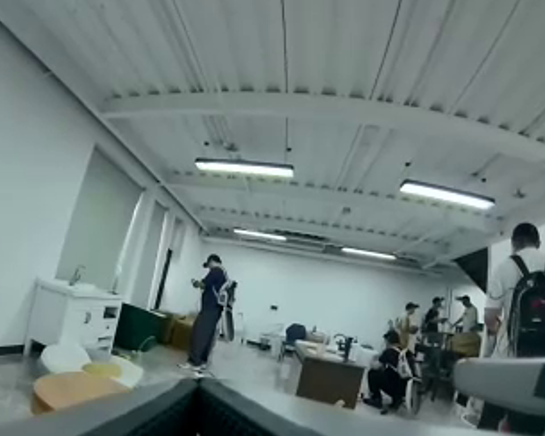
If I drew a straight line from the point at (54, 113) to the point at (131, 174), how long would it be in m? ~1.61m
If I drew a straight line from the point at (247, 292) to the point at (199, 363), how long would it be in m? ~2.26m
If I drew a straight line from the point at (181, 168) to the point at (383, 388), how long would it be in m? ~4.35m
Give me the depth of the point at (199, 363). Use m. ~3.01m
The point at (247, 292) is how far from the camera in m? ~5.20m
